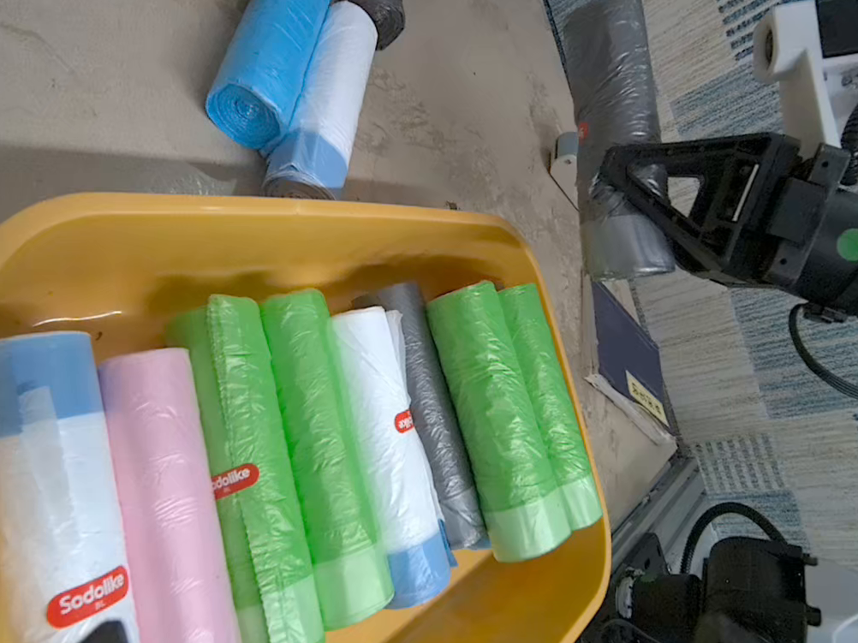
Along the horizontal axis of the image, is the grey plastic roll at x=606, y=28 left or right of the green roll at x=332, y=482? right
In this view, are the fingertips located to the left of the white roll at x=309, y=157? no
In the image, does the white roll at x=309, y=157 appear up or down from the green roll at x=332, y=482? up
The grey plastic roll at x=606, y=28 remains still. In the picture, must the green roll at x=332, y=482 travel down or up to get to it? up
